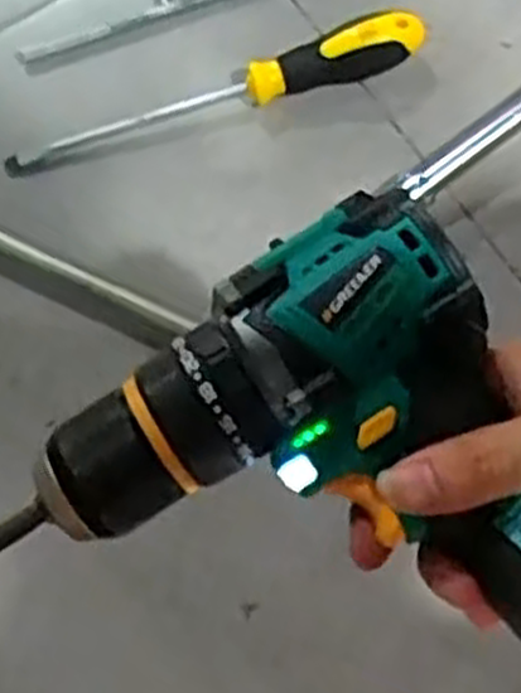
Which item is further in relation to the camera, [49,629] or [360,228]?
[49,629]

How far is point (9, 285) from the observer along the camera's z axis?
1.833ft

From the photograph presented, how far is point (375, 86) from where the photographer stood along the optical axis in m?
0.585

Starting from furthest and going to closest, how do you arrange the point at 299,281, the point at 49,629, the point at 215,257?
the point at 215,257
the point at 49,629
the point at 299,281

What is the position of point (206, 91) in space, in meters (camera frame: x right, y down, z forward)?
(-0.032, -0.150, 0.588)

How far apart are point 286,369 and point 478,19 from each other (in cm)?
37.1

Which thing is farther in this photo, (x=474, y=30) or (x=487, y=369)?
(x=474, y=30)

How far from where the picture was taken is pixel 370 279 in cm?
31.6

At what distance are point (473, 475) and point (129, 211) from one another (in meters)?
0.317

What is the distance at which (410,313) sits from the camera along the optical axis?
0.318 metres

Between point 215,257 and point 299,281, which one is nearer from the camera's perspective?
point 299,281

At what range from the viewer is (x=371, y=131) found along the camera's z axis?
0.581 meters

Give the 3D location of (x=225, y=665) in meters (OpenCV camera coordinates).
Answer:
(-0.018, 0.153, 0.508)

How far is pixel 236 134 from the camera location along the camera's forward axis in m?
0.576

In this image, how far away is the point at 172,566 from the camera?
1.686 ft

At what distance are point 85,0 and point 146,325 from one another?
8.49 inches

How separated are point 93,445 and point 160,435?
3.7cm

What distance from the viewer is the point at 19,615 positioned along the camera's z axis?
0.505 m

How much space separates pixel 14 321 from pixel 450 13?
1.035ft

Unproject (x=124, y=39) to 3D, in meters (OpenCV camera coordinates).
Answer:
(-0.082, -0.184, 0.594)

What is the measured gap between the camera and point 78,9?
60.2 centimetres

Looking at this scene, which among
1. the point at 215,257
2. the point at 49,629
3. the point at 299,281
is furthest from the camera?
the point at 215,257
